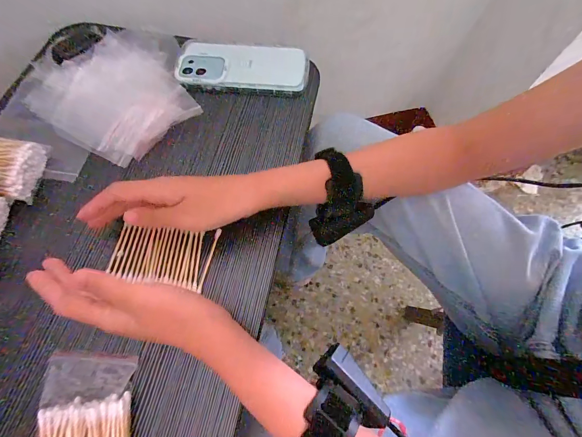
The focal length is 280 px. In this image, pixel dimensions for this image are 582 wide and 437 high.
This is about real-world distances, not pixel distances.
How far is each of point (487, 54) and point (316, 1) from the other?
41.6 centimetres

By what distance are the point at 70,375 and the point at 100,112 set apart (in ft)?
0.871

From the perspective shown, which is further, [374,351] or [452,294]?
[374,351]

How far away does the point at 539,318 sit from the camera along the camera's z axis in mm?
308

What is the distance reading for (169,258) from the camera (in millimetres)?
273

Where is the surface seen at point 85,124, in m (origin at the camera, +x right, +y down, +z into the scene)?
(-0.231, -0.105, 0.318)

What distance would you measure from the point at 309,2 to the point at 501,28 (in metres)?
0.412

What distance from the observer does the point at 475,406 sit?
0.955ft

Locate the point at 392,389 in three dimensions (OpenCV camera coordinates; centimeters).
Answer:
(23.5, 39.4, 65.4)

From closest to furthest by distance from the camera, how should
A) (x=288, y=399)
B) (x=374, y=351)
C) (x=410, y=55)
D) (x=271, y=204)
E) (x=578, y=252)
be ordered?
(x=288, y=399) < (x=271, y=204) < (x=578, y=252) < (x=410, y=55) < (x=374, y=351)

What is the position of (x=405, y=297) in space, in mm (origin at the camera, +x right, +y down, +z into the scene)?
(296, 205, 735)

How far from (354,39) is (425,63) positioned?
0.194 meters

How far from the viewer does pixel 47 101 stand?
12.89 inches

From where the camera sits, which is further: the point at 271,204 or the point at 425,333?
the point at 425,333

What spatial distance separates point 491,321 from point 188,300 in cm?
33.5

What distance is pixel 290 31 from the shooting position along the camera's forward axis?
549 mm

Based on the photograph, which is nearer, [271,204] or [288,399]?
[288,399]

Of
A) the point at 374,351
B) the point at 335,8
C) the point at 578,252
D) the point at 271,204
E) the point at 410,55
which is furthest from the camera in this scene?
the point at 374,351

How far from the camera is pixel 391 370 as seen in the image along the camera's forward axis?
2.212 feet

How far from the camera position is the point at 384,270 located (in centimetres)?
76.4

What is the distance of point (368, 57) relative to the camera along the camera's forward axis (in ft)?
2.040

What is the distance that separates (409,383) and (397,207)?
0.528 metres

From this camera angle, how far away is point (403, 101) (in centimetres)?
74.3
